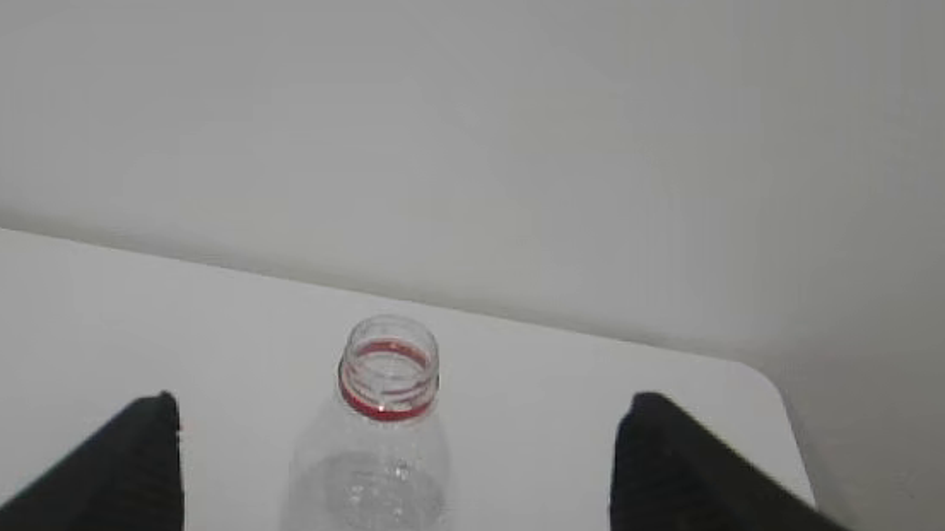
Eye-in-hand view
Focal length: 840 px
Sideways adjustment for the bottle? left 0.7 centimetres
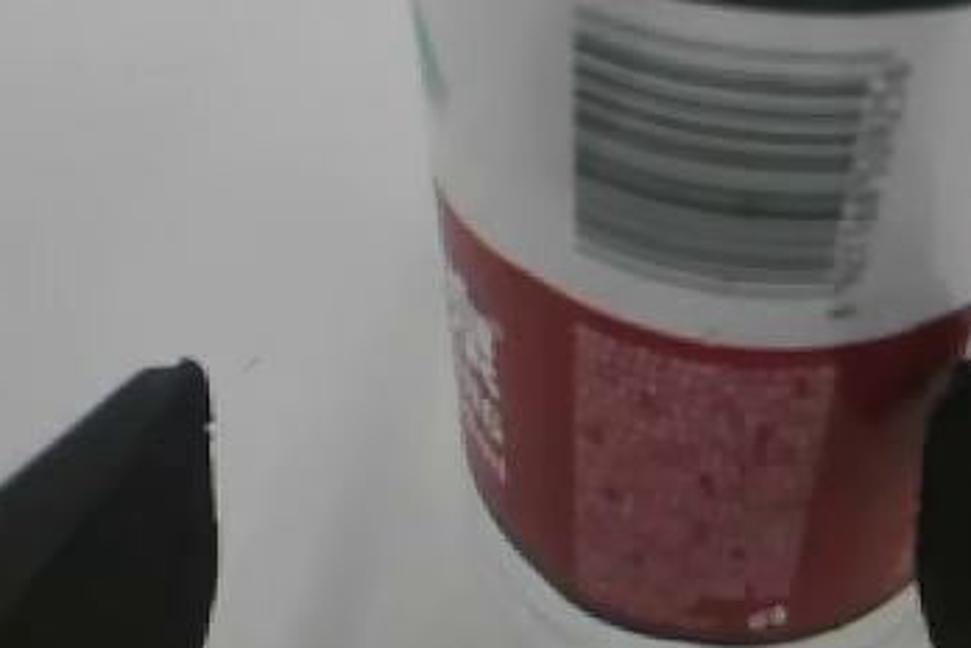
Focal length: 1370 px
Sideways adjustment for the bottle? right 1.6 centimetres
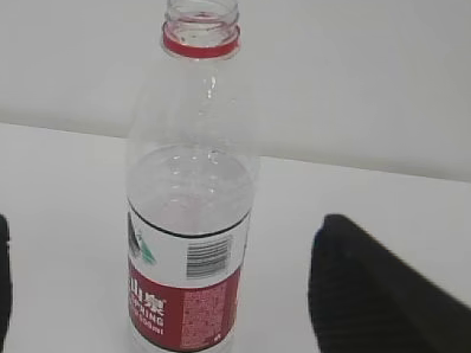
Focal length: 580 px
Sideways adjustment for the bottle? right 1.6 centimetres
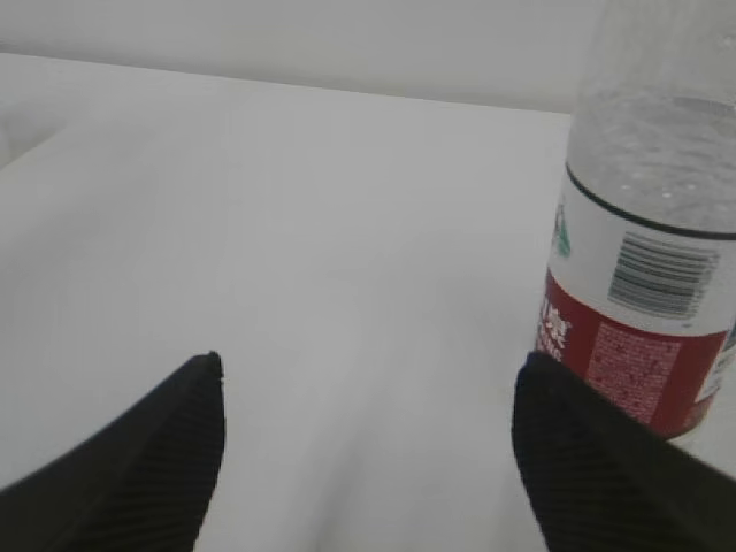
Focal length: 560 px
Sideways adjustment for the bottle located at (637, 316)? right 7.8 centimetres
